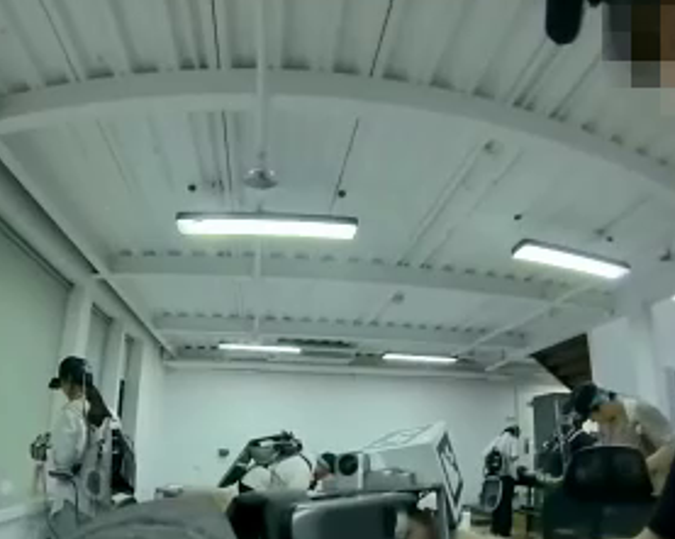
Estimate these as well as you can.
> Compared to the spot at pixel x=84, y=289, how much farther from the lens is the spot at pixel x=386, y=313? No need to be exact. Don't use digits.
Five feet
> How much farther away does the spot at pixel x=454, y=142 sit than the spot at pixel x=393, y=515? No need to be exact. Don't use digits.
Seven feet
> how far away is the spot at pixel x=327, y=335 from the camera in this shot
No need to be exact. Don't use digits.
Fifteen feet
